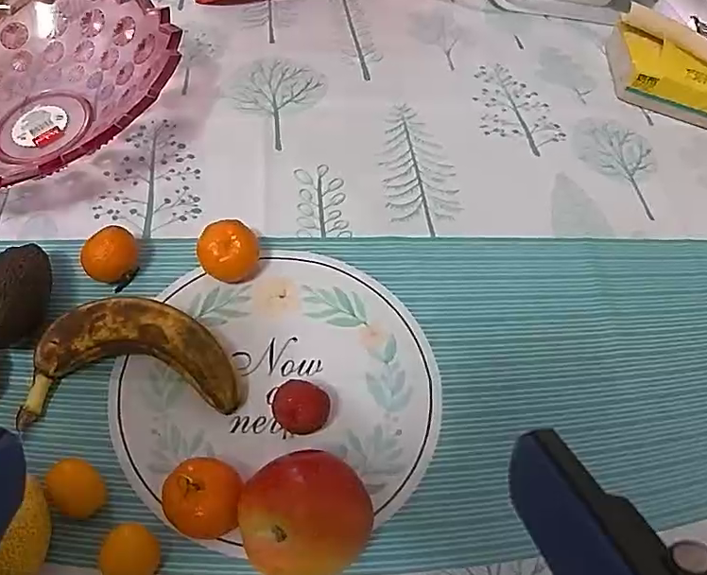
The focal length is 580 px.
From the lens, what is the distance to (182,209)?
1.360ft

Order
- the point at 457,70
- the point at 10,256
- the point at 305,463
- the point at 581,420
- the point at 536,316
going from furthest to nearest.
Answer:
1. the point at 457,70
2. the point at 536,316
3. the point at 581,420
4. the point at 10,256
5. the point at 305,463

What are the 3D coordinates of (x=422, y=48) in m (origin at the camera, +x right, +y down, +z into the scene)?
(0.076, -0.240, 0.552)

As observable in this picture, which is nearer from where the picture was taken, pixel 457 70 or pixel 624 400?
pixel 624 400

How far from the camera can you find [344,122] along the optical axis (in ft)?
1.574

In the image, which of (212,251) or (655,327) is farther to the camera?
(655,327)

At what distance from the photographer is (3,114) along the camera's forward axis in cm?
45.2

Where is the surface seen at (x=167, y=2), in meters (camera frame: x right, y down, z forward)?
(-0.202, -0.323, 0.571)

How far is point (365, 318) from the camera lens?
1.251 ft

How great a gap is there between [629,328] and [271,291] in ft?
0.866

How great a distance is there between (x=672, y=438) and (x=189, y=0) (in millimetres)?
629

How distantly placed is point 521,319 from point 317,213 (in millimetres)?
167

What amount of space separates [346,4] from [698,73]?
39.8cm

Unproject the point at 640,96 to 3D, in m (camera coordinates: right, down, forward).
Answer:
(0.309, -0.193, 0.534)

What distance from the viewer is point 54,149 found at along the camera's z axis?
1.417ft

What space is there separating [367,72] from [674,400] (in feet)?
1.280

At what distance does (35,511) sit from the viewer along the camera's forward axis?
252 mm

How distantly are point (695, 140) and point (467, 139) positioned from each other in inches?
10.87

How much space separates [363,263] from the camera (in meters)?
0.404

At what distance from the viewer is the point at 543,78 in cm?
54.9

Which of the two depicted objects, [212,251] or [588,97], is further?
[588,97]

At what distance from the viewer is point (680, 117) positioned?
540 millimetres

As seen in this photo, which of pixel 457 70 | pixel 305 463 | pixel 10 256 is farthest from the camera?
pixel 457 70
